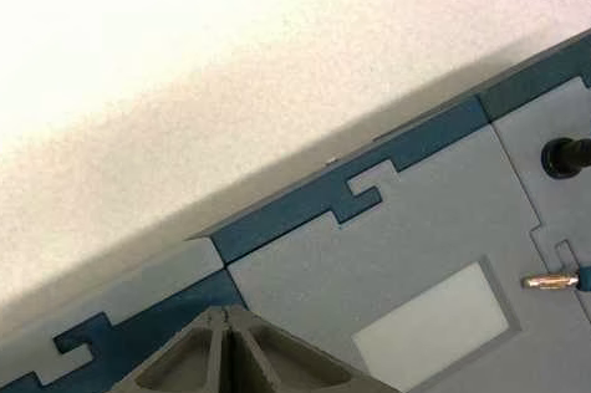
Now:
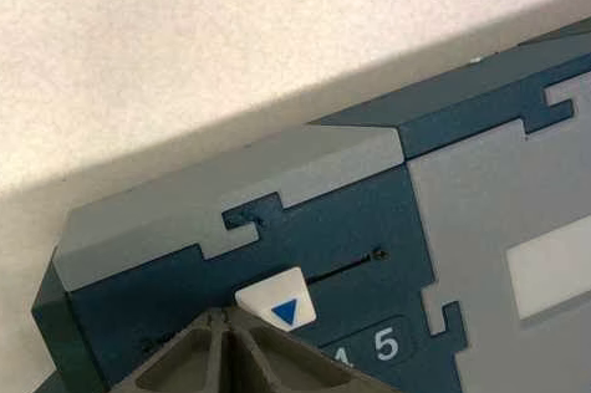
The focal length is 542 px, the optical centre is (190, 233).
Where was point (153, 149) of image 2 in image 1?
[48, 284]
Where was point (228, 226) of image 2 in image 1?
[61, 351]
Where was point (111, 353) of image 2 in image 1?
out of view
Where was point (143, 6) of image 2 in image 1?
[23, 159]
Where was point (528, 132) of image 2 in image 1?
[340, 222]
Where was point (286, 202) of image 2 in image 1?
[114, 320]
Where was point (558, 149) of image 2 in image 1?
[375, 233]
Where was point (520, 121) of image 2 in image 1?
[331, 213]
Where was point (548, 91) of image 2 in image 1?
[350, 182]
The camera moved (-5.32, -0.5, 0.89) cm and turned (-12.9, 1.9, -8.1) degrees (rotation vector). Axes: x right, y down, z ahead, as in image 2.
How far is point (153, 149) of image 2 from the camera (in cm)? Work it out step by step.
In image 1: (48, 284)
Lens distortion: small
Corrected for the turn = (48, 284) rotated by (12.9, -1.9, 8.1) degrees = (30, 139)
Shift in x = 30 - 153 = -123 px
Pixels from centre = 30 - 190 = -160 px
Depth = (focal length * move right - pixels from centre * move ahead) / shift = (542 * (-5.32) - (-160) * 0.89) / (-123) = (-2883.44 - (-142.4)) / (-123) = -2741.04 / (-123) = 22.3 cm
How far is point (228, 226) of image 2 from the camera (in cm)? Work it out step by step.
In image 1: (61, 351)
Lens distortion: small
Corrected for the turn = (61, 351) rotated by (12.9, -1.9, 8.1) degrees = (38, 208)
Shift in x = 38 - 228 = -190 px
Pixels from centre = 38 - 190 = -152 px
Depth = (focal length * move right - pixels from centre * move ahead) / shift = (542 * (-5.32) - (-152) * 0.89) / (-190) = (-2883.44 - (-135.28)) / (-190) = -2748.16 / (-190) = 14.5 cm
